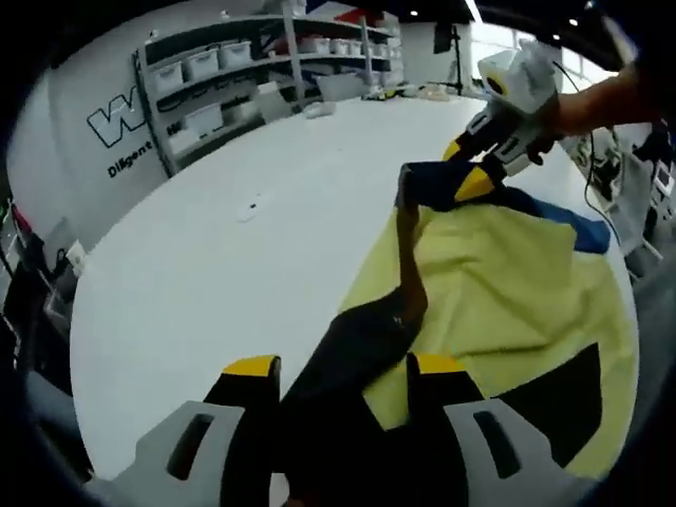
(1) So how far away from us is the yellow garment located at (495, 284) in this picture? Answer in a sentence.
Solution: From the viewpoint of this photo, the yellow garment located at (495, 284) is 15.5 centimeters away.
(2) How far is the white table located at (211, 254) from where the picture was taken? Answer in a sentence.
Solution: In this image, the depth of the white table located at (211, 254) is roughly 24.9 centimeters.
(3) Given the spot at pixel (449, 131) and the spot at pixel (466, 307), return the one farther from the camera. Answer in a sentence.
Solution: Of the spot at pixel (449, 131) and the spot at pixel (466, 307), the one sitting further away is the spot at pixel (449, 131).
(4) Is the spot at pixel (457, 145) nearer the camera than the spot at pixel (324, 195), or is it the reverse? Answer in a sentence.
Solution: Between the spot at pixel (457, 145) and the spot at pixel (324, 195), the one more in the foreground is the spot at pixel (457, 145).
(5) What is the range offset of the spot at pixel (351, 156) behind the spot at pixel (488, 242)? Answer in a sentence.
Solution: Along the viewing axis, the spot at pixel (351, 156) lies beyond the spot at pixel (488, 242) by 21.7 centimeters.
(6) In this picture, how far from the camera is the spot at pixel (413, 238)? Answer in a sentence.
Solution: From where the picture was taken, the spot at pixel (413, 238) is about 20.2 centimeters away.
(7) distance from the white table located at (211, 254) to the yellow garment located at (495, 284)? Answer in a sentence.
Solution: Measured in 3D, the distance from the white table located at (211, 254) to the yellow garment located at (495, 284) is 30.9 centimeters.
